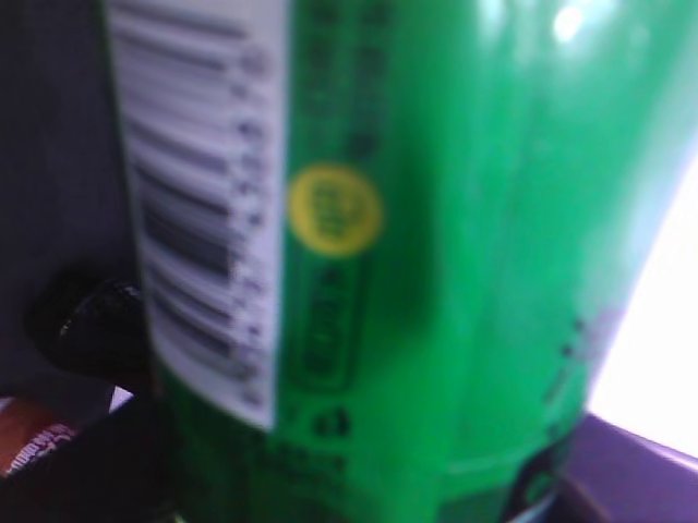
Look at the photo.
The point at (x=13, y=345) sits 0.274 meters from the camera.
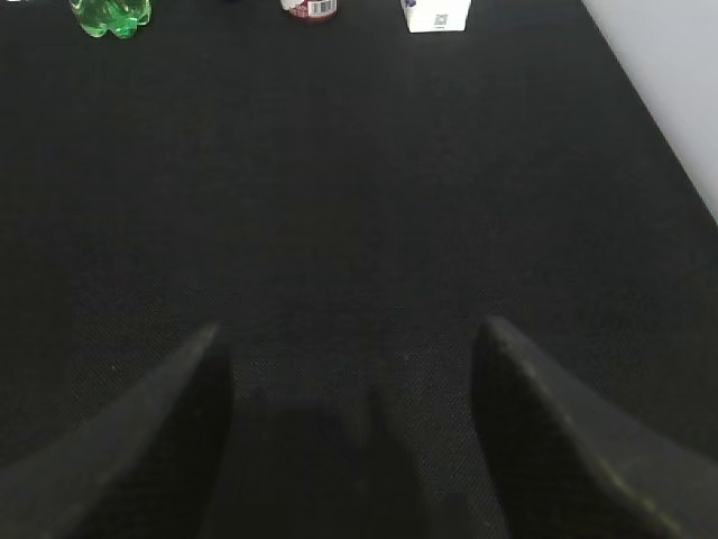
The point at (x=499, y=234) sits 0.329 meters from the camera.
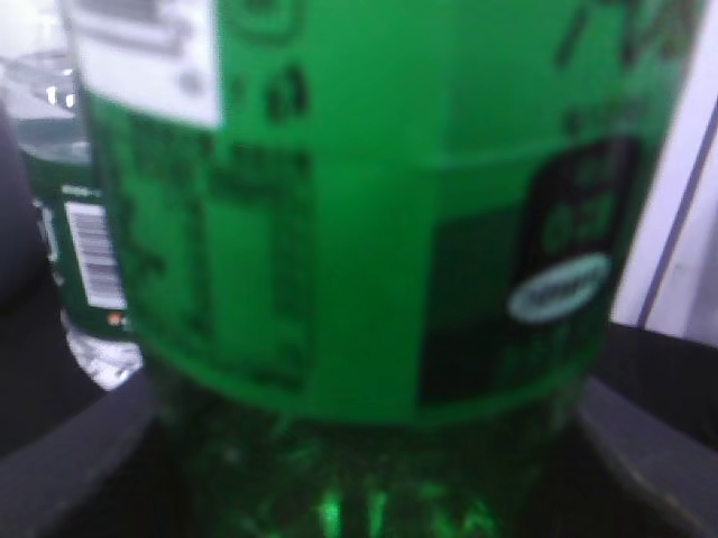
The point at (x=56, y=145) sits 0.136 meters from the camera.
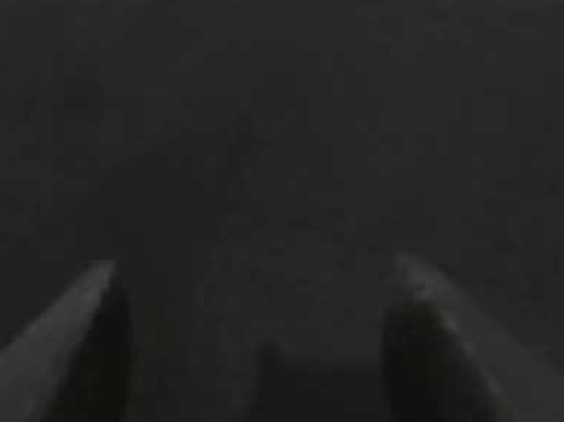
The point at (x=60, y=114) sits 0.337 meters from the camera.
